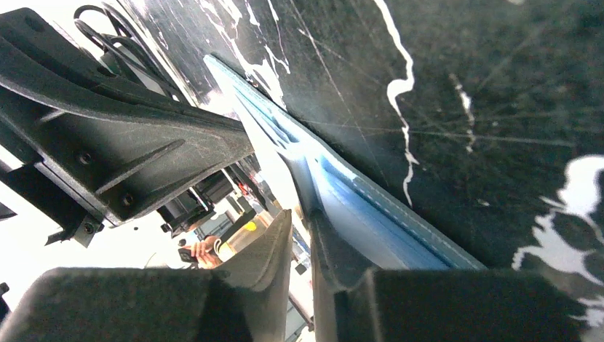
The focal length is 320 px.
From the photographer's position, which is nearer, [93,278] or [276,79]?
[93,278]

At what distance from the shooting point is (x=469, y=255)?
71 mm

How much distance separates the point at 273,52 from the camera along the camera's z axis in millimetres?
88

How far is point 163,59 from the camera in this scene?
12.62 inches

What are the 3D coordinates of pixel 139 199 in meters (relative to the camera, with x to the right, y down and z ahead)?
(-0.090, 0.016, 0.174)

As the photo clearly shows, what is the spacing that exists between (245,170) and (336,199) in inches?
14.76

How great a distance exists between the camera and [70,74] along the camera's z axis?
0.145m

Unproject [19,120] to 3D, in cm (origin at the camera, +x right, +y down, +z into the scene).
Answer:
(-11.6, -2.1, 12.8)

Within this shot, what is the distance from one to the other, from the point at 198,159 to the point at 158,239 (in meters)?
0.373

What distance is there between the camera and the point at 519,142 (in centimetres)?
4.2

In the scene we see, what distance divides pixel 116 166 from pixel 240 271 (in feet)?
0.396

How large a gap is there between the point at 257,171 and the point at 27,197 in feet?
0.826

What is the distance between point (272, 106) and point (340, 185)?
0.131 feet

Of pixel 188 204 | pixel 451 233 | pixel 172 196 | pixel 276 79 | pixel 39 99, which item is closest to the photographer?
pixel 451 233

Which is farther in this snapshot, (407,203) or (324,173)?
(324,173)

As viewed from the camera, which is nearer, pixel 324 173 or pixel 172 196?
pixel 324 173

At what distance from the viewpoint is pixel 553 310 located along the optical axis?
0.099 ft

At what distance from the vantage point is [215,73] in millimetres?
153

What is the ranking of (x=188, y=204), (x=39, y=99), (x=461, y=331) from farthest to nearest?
(x=188, y=204) > (x=39, y=99) > (x=461, y=331)

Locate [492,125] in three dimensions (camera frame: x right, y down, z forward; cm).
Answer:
(2.6, -0.6, 4.3)

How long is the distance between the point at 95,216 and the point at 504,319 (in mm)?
184

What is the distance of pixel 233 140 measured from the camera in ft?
0.542

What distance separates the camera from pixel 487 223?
59 mm
